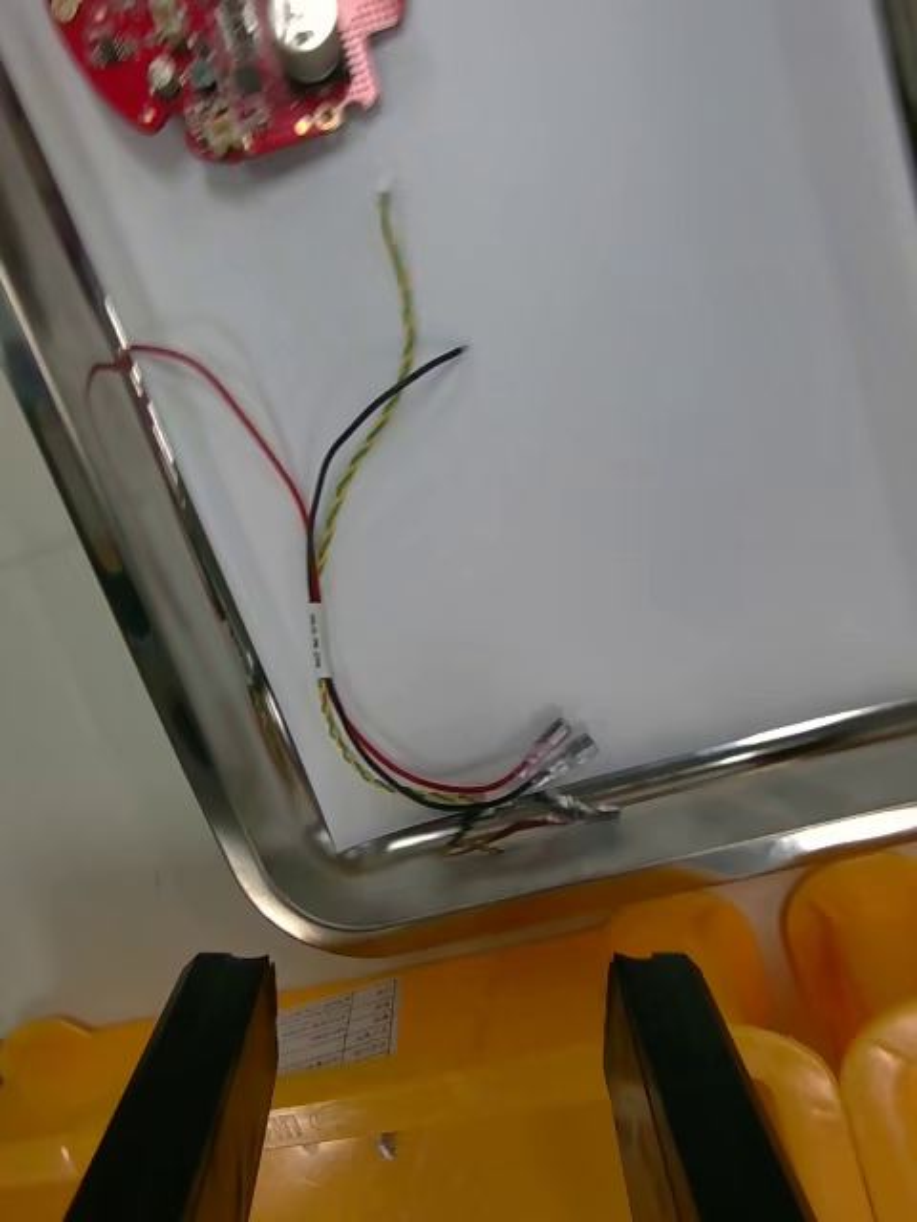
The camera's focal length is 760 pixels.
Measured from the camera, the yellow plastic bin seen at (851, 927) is 22.2 centimetres away.
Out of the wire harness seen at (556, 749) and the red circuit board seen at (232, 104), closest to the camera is the red circuit board.
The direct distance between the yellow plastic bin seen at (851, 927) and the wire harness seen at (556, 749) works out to 10.1 centimetres.
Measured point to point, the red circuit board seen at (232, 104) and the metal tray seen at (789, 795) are 23.7 centimetres apart.
